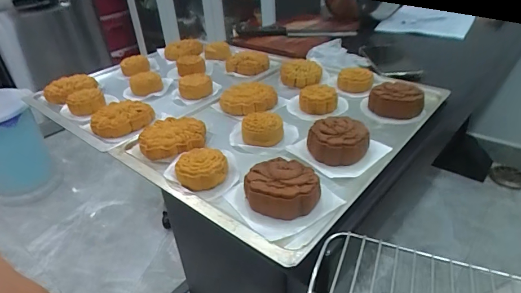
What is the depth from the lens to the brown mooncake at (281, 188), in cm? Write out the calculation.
Opposite edges: (243, 189), (321, 189)
Actual span across the line of sight ≈ 8.3 cm
Span in pixels = 321 − 243 = 78 px
Focal length ≈ 350 px
Distance from the camera = focal length × actual span ÷ span in pixels = 350 × 8.3 ÷ 78 = 37.2 cm
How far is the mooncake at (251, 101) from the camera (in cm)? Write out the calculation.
Opposite edges: (219, 104), (276, 91)
Actual span across the line of sight ≈ 9.4 cm
Span in pixels = √((276 − 219)² + (104 − 91)²) = 58 px
Distance from the camera = focal length × actual span ÷ span in pixels = 350 × 9.4 ÷ 58 = 56.7 cm
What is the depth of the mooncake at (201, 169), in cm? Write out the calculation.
Opposite edges: (174, 169), (228, 169)
Actual span across the line of sight ≈ 6.4 cm
Span in pixels = 228 − 174 = 54 px
Distance from the camera = focal length × actual span ÷ span in pixels = 350 × 6.4 ÷ 54 = 41.5 cm
